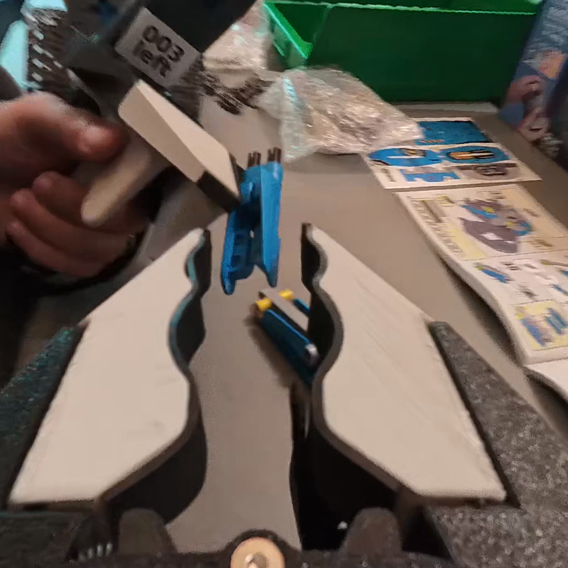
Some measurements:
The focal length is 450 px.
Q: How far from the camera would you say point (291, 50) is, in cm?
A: 50.6 cm
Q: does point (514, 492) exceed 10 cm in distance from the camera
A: no
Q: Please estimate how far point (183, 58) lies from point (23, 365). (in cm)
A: 19.3 cm
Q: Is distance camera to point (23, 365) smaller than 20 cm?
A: no
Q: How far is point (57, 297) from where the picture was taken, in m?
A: 0.271 m
